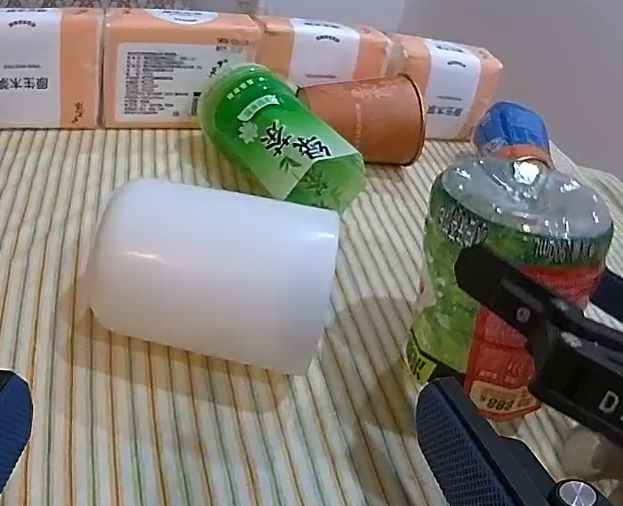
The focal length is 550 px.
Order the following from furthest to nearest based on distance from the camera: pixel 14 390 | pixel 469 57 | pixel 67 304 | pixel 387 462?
pixel 469 57 → pixel 67 304 → pixel 387 462 → pixel 14 390

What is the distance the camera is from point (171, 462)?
203mm

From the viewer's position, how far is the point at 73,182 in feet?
1.069

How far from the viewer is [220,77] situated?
352 millimetres

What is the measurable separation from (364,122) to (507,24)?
3.992ft

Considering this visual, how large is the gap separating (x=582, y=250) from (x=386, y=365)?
11.8 cm

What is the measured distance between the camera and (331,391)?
25.1 centimetres

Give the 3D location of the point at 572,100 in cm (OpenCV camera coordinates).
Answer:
(63.8, -34.8, 117.0)

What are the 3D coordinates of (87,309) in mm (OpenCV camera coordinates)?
(-109, 29, 251)

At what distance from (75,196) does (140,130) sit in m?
0.100

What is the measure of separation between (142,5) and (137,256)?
0.913 meters

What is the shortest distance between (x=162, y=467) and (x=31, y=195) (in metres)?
0.197

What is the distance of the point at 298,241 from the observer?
21.2 cm

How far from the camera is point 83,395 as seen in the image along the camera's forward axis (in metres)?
0.215

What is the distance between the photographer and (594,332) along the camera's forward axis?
0.148 meters

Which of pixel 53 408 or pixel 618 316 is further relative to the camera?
pixel 618 316

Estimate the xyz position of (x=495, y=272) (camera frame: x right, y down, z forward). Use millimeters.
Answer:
(66, 7, 189)

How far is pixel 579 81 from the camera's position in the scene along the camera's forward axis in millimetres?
1137

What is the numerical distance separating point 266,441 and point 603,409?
139 mm

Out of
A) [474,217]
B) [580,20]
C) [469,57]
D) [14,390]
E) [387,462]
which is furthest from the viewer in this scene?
[580,20]

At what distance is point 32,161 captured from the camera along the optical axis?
1.090ft

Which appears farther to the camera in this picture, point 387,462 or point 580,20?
point 580,20

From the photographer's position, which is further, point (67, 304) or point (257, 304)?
point (67, 304)
